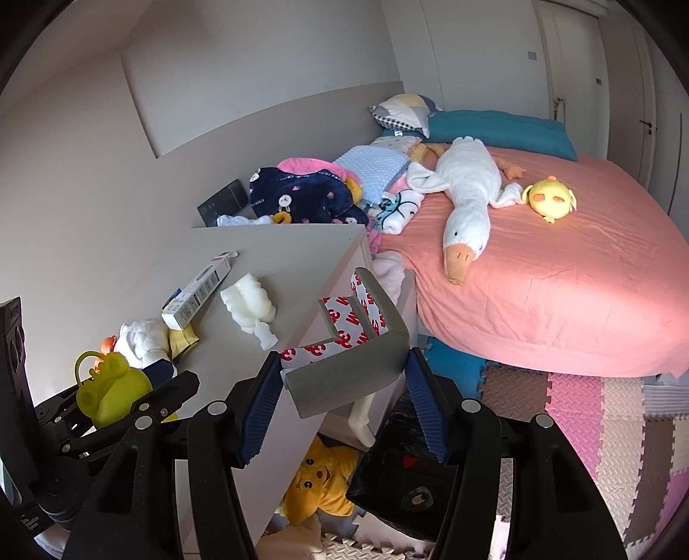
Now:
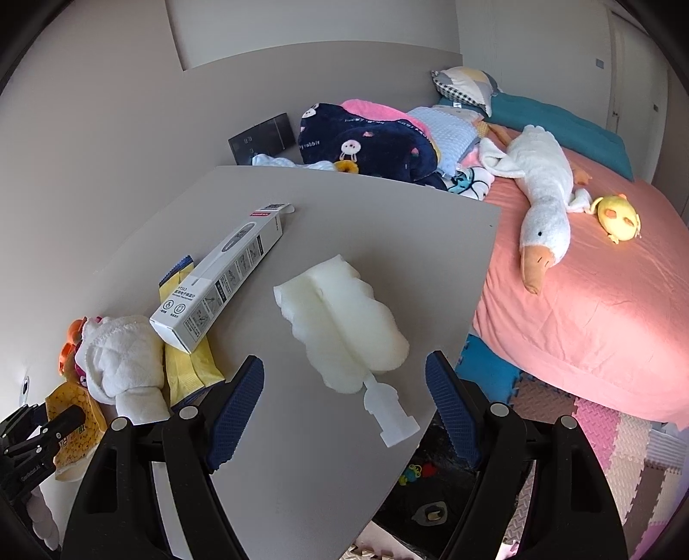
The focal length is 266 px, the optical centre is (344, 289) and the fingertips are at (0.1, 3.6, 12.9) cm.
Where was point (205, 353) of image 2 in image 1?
[190, 330]
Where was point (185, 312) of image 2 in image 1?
[179, 308]
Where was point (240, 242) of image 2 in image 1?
[205, 275]
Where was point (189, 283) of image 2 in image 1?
[180, 296]
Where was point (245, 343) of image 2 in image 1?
[212, 327]
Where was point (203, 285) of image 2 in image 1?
[187, 296]
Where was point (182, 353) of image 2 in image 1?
[178, 331]
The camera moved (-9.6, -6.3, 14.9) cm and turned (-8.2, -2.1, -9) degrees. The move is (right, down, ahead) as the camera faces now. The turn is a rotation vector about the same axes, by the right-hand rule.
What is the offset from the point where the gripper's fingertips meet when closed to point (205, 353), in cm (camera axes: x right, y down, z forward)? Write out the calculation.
Same point in image 1: (190, 330)
Lens distortion: significant, but it mostly cancels in the depth
With the camera's turn undone = (190, 330) rotated by (8.2, 2.1, 9) degrees = (202, 268)
Disparity in y = 268 - 353 = -85 px
Pixels from centre = 268 - 289 = -21 px
Depth = (focal length · move down - pixels from centre · move ahead) / disparity = (266 · (-6.3) - (-21) · 14.9) / (-85) = (-1675.8 - (-312.9)) / (-85) = -1362.9 / (-85) = 16.0 cm
Right of the camera ≈ -9.5 cm
Down from the camera ≈ 4.4 cm
From the fingertips = (right, down, depth) - fingertips = (-9.5, 4.4, 16.0) - (0.1, 3.6, 12.9) = (-9.6, 0.8, 3.1) cm
Would the fingertips close on that exact spot? no
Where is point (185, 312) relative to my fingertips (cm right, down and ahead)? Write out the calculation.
Same point in image 1: (179, 308)
Lens distortion: too large to triangulate
Depth ≈ 13.7 cm
Right of the camera ≈ -9.5 cm
Down from the camera ≈ 1.4 cm
From the fingertips = (right, down, depth) - fingertips = (-9.5, 1.4, 13.7) - (0.1, 3.6, 12.9) = (-9.6, -2.2, 0.8) cm
Would the fingertips close on that exact spot? no
